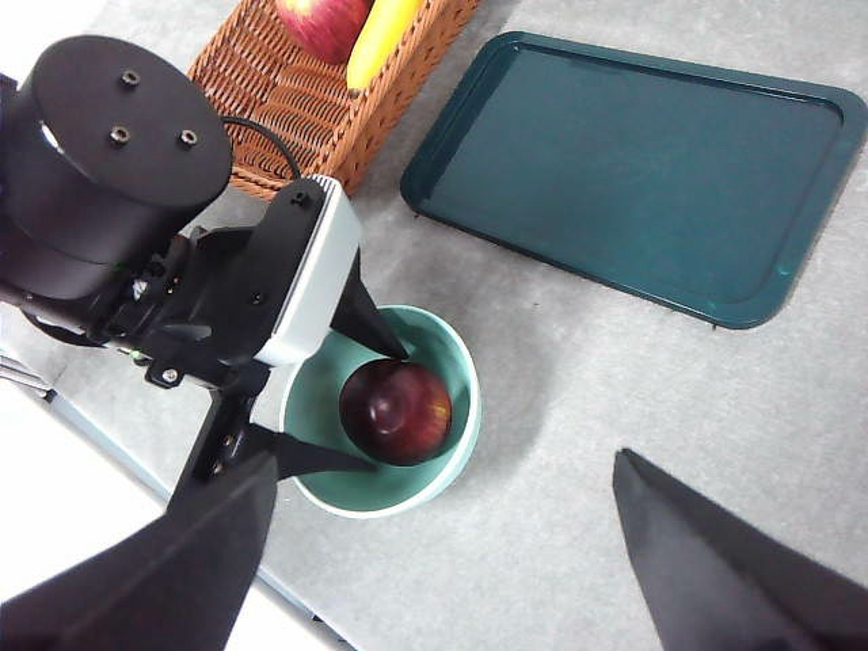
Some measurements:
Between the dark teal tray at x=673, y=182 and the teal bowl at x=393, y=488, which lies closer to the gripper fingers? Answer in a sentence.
Pretty sure it's the teal bowl.

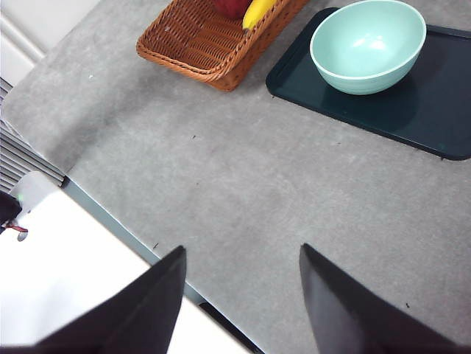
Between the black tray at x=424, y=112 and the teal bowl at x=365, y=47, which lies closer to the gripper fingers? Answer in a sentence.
Pretty sure it's the black tray.

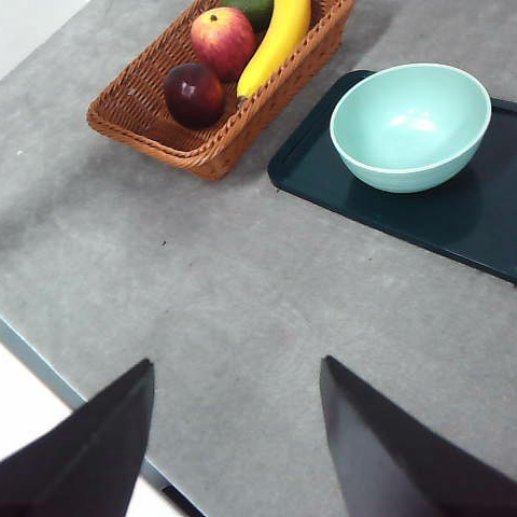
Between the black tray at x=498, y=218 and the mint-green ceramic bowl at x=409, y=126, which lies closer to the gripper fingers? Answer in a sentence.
Pretty sure it's the black tray.

